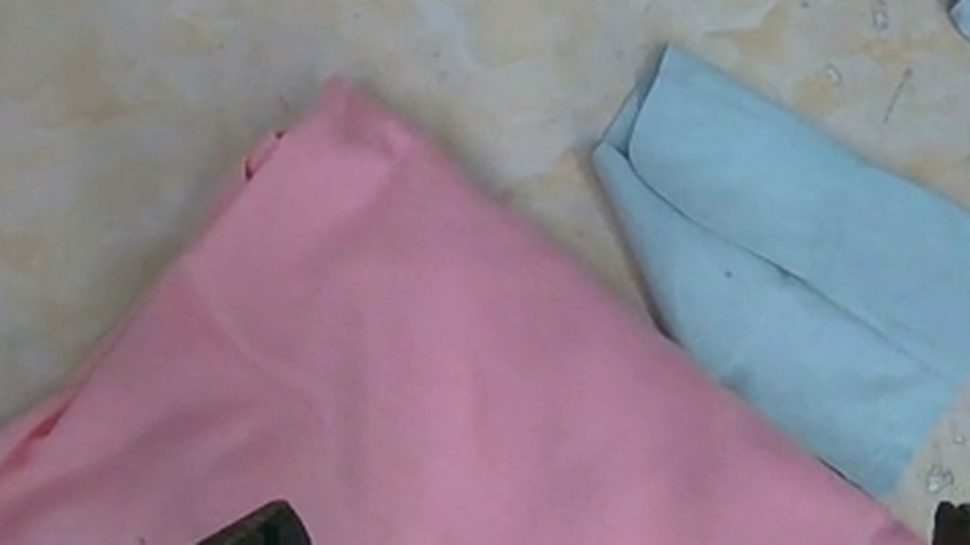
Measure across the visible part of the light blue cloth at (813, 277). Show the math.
Physical size ≈ 13.5 cm
Edges: (608, 134), (963, 382)
Size in the image = √((963 - 608)² + (382 - 134)²) = 433 px
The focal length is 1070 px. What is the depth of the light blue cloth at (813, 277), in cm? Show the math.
Distance = focal length × physical size / size in the image = 1070 × 13.5 / 433 = 33.4 cm
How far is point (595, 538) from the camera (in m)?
0.289
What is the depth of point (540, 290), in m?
0.282
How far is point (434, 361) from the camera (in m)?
0.276
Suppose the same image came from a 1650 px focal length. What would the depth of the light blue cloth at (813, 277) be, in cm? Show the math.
Distance = focal length × physical size / size in the image = 1650 × 13.5 / 433 = 51.4 cm
